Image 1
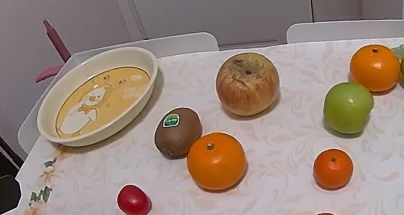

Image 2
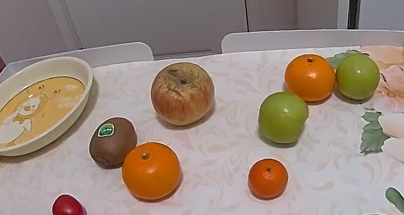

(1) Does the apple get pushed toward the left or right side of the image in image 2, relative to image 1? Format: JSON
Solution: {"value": "left"}
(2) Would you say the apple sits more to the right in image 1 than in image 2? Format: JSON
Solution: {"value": "yes"}
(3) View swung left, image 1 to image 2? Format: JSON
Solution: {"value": "no"}
